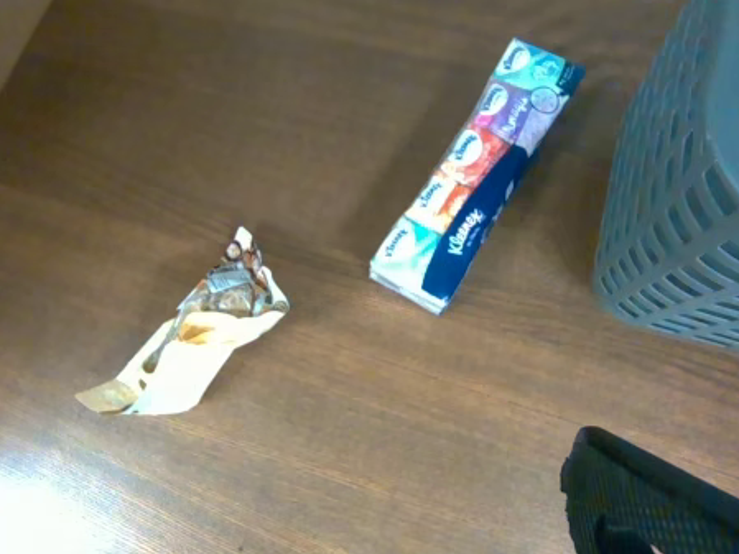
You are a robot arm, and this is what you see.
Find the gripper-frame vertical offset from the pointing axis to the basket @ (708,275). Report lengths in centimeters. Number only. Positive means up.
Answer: -5.8
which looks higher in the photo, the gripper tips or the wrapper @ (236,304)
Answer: the wrapper @ (236,304)
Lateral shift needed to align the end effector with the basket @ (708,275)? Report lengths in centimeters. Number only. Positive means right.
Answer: 22.8
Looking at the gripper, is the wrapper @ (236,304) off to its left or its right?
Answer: left
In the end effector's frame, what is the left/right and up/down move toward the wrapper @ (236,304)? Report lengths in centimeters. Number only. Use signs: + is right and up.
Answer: -5.2, -14.9
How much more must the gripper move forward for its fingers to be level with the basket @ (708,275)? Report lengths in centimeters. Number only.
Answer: 19.4
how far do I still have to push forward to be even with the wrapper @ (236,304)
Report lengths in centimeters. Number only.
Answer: 32.2
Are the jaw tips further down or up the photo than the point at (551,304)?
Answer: down
